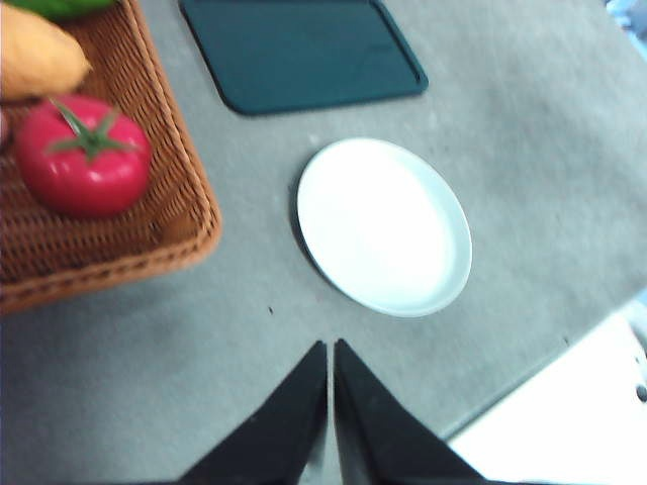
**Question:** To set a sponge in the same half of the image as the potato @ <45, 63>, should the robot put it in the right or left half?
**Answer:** left

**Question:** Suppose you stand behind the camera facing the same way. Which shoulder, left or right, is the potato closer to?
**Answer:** left

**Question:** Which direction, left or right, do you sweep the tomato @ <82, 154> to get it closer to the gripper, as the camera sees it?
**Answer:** right

